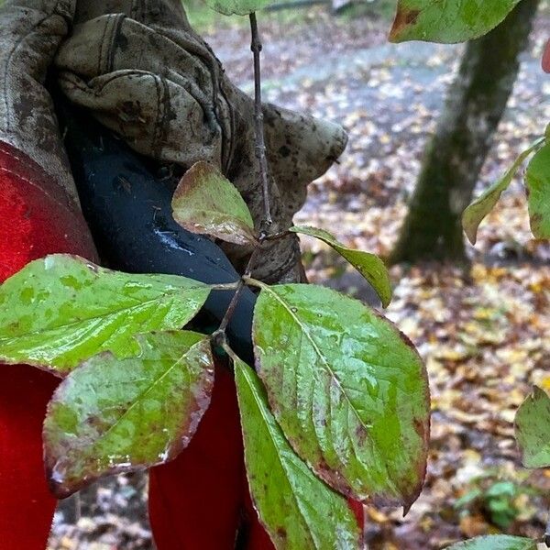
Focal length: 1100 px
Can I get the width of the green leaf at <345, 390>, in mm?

41 millimetres

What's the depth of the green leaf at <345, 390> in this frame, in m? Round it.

0.30 metres

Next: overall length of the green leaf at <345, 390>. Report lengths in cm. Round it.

7 centimetres

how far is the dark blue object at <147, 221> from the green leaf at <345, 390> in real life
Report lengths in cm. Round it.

14 centimetres

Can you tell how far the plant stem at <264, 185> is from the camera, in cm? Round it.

36 centimetres

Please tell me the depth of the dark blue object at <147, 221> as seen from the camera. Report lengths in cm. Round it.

41 centimetres

